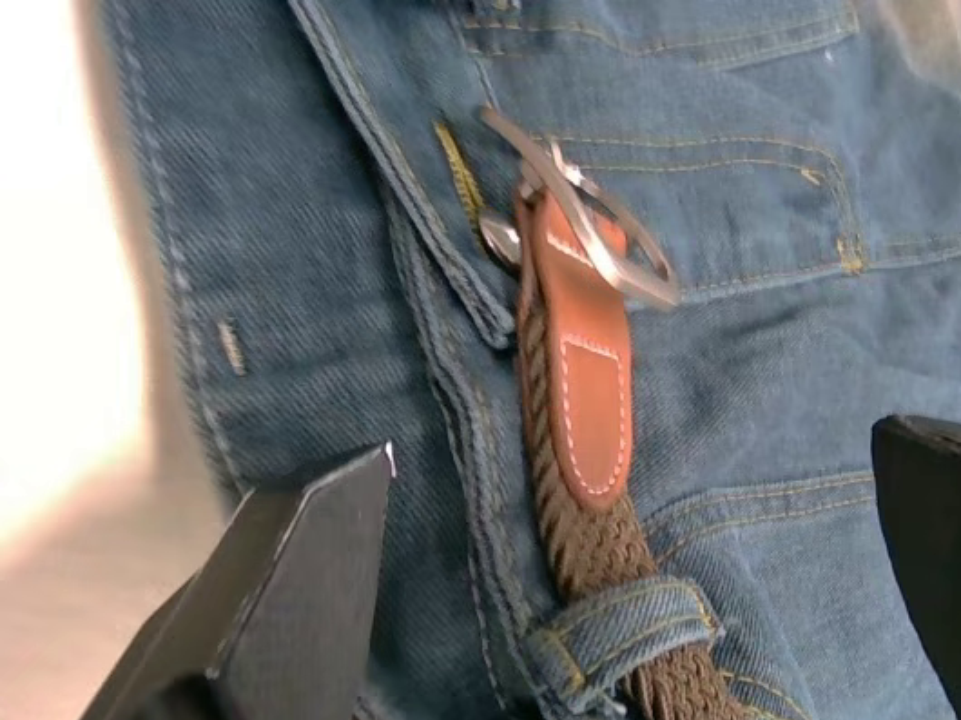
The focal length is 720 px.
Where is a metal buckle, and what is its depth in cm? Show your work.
Location: (546, 167)
Edges: (483, 107), (675, 305)
Size in pixels = √((675 - 483)² + (305 - 107)²) = 276 px
Actual size ≈ 5.6 cm
Depth = focal length · actual size / size in pixels = 720 · 5.6 / 276 = 14.6 cm
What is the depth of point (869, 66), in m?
0.267
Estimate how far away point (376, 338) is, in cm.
11.7
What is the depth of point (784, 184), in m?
0.203
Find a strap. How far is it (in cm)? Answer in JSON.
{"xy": [590, 530], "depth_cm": 12.3}
